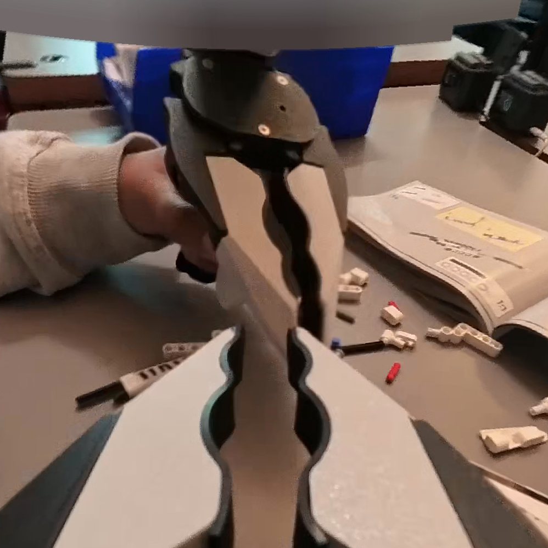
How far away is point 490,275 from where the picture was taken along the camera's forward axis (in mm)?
326

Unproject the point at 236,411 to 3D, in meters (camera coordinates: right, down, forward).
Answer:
(-0.021, 0.080, 0.243)

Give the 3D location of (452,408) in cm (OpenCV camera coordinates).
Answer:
(10.7, 8.1, 25.4)

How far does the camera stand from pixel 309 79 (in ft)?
1.695

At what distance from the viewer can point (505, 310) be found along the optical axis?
1.017ft

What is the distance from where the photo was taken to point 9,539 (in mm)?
61

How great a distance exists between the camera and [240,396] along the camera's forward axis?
0.827 feet

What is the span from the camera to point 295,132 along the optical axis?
24.0cm

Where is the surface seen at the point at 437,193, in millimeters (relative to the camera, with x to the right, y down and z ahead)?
(158, -71, 455)

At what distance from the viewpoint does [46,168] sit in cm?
29.3

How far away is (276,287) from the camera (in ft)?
0.625

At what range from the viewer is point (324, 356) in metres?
0.114
